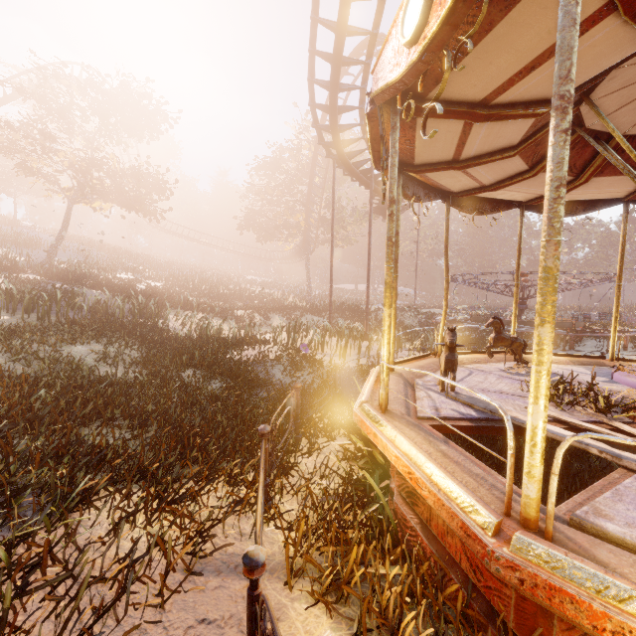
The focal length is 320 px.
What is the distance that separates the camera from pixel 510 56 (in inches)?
106

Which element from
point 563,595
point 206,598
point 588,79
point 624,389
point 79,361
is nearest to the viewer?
point 563,595

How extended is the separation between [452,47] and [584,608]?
3.83m

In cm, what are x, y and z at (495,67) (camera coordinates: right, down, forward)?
(158, -223, 283)

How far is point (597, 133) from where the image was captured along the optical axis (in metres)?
4.77

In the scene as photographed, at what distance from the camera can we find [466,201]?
6977mm

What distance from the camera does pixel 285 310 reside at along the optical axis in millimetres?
24656

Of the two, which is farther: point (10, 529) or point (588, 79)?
point (588, 79)

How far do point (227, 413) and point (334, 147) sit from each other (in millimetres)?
12818

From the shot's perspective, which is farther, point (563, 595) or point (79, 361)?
point (79, 361)

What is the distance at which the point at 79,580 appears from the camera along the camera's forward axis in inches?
95.6

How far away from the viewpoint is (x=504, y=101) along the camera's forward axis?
10.8ft

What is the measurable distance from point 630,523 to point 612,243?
84753 millimetres

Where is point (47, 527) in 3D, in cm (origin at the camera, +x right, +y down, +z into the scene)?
(-223, 172, 262)

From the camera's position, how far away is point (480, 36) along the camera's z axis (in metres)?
2.53

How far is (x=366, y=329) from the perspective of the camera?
16047mm

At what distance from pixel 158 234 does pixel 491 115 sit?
63.4 metres

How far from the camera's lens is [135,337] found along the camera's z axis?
10.7 m

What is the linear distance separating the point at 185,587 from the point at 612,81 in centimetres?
682

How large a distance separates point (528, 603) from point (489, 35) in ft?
13.4

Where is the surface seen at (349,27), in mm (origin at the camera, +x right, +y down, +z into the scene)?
(1026, -9526, 10422)

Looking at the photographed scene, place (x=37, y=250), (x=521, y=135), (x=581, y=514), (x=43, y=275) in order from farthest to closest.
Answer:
(x=37, y=250) > (x=43, y=275) > (x=521, y=135) > (x=581, y=514)
